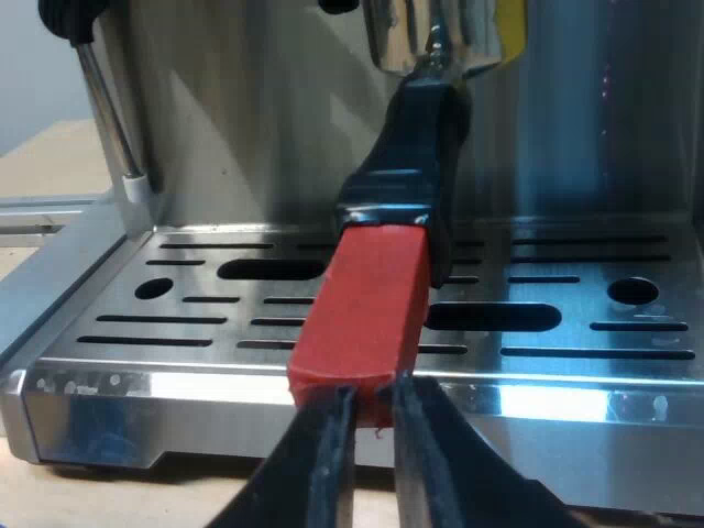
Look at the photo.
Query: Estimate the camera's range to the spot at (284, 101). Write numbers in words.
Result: three hundred seventeen millimetres
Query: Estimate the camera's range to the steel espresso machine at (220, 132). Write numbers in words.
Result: three hundred thirty-three millimetres
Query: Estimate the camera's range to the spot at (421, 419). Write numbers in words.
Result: ninety-six millimetres
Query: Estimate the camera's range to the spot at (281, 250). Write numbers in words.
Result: three hundred thirty-seven millimetres
